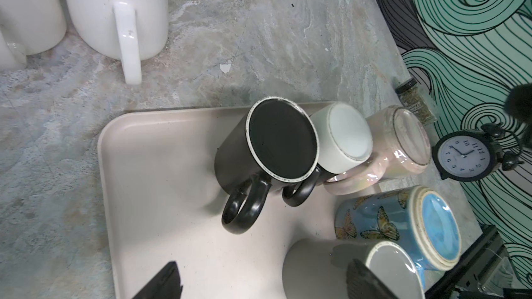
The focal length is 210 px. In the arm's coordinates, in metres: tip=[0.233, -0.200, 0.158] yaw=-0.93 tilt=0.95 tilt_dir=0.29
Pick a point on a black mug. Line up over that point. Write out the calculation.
Black mug: pixel (282, 140)
Spot straight below the gripper: (197, 257)
Error right in the image ≈ 0.048 m
Error up in the image ≈ 0.091 m
Image right, in the arm's axes = (cos(yaw), sin(yaw)) = (cos(-0.93), sin(-0.93)) = (0.598, -0.802)
Image up, in the arm's axes = (-sin(yaw), cos(yaw)) = (0.802, 0.598)
Move = error right · image right + error up · image up = 0.048 · (0.598, -0.802) + 0.091 · (0.802, 0.598) = (0.102, 0.016) m
Goal = tip + move = (0.233, -0.200) + (0.102, 0.016) = (0.335, -0.184) m
Length of the move = √(0.102² + 0.016²) = 0.103 m
Lined up already (within 0.02 m)? 0.103 ≥ 0.02, so no
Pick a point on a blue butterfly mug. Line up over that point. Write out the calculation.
Blue butterfly mug: pixel (397, 225)
Spot straight below the gripper: (197, 257)
Error right in the image ≈ 0.191 m
Error up in the image ≈ 0.026 m
Image right, in the arm's axes = (cos(yaw), sin(yaw)) = (cos(-0.93), sin(-0.93)) = (0.598, -0.802)
Image up, in the arm's axes = (-sin(yaw), cos(yaw)) = (0.802, 0.598)
Move = error right · image right + error up · image up = 0.191 · (0.598, -0.802) + 0.026 · (0.802, 0.598) = (0.135, -0.138) m
Goal = tip + move = (0.233, -0.200) + (0.135, -0.138) = (0.368, -0.338) m
Length of the move = √(0.135² + (-0.138)²) = 0.193 m
Lined up already (within 0.02 m)? 0.193 ≥ 0.02, so no
